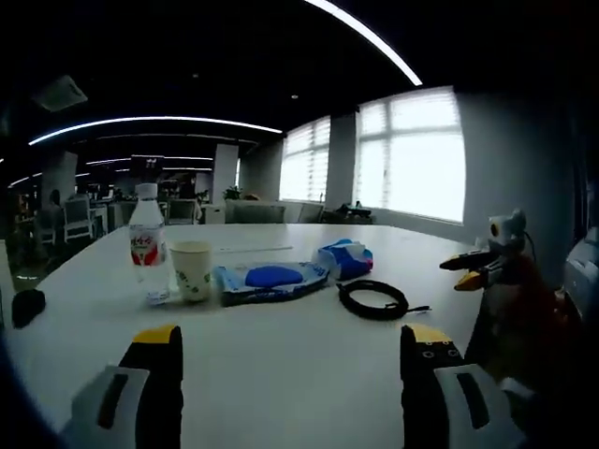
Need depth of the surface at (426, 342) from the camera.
0.07m
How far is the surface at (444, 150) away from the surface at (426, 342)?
2.32m
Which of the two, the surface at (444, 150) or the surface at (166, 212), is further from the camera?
the surface at (166, 212)
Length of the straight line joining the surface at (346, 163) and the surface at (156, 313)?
3.01m
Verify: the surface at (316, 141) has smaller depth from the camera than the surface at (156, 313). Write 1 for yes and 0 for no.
0
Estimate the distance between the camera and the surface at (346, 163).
2.80m
